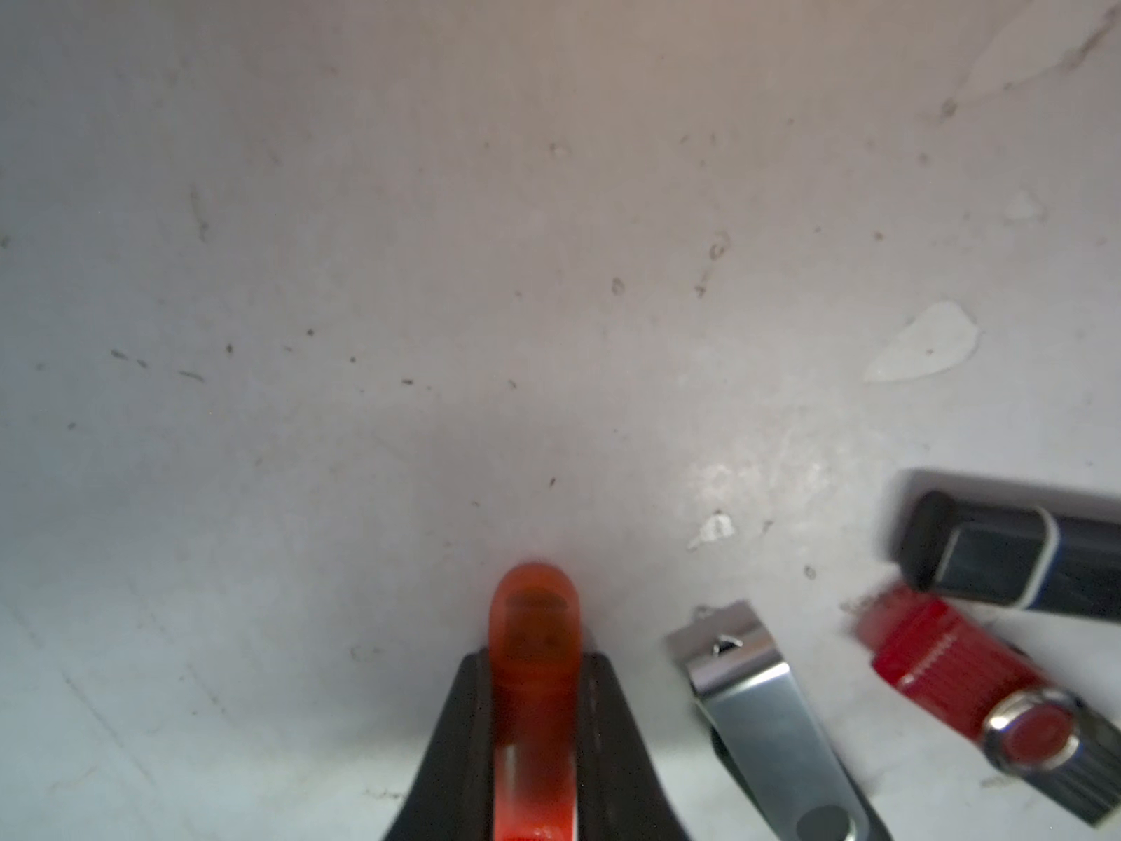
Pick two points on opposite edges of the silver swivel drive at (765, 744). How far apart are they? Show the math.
True span ≈ 2.0 cm
Edge pixels: (727, 767), (815, 715)
Apparent span = √((815 - 727)² + (767 - 715)²) = 102 px
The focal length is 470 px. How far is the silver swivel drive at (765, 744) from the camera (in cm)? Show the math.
Depth = focal length × true span / apparent span = 470 × 2.0 / 102 = 9.2 cm
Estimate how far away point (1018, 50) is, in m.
0.068
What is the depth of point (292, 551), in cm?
9.2
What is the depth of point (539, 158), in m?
0.074
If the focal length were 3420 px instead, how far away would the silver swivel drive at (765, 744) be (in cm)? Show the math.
Depth = focal length × true span / apparent span = 3420 × 2.0 / 102 = 67.1 cm
